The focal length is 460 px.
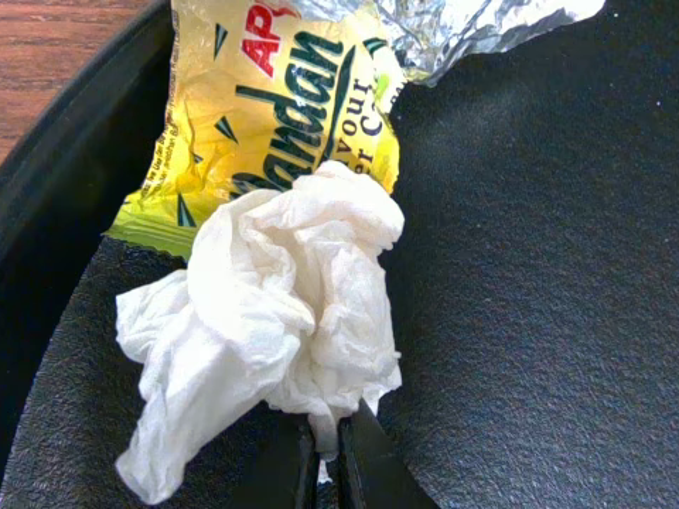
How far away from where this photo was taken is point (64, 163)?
8.5 centimetres

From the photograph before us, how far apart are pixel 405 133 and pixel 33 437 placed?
0.356 ft

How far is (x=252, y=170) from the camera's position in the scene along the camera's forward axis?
87 millimetres

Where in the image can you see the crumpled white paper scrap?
[260, 332]

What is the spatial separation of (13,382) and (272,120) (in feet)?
0.242

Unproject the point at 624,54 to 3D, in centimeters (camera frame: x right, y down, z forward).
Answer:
(7.9, -5.6, 12.9)

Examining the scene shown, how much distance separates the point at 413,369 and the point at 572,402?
0.041 metres

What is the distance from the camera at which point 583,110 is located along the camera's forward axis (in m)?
0.125

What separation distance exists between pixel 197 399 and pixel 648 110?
137mm

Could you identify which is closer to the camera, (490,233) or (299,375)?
(299,375)

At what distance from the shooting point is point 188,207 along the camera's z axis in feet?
0.279

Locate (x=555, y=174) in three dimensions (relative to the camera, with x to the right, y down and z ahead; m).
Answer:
(0.056, -0.021, 0.121)

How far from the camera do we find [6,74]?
4.16 inches

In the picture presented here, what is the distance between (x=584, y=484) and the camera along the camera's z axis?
0.112 meters

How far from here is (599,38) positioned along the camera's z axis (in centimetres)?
12.9

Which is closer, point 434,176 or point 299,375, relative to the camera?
point 299,375

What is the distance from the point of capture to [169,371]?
0.255 ft
